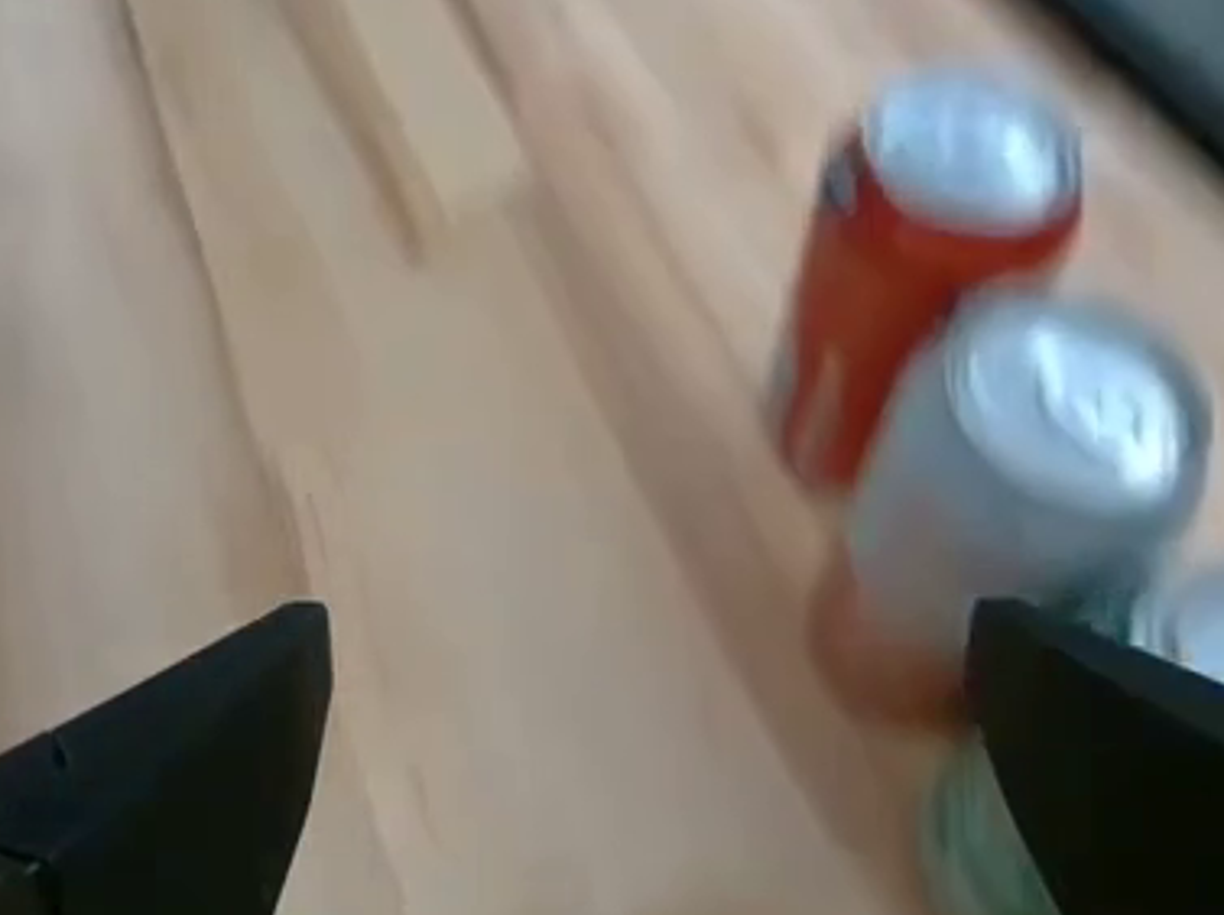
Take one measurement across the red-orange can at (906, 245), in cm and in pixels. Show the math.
Physical size ≈ 11.8 cm
Endpoints: (766, 399), (1040, 100)
Apparent size = √((1040 - 766)² + (399 - 100)²) = 406 px
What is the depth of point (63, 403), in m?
0.362
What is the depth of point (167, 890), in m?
0.073
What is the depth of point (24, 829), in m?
0.062
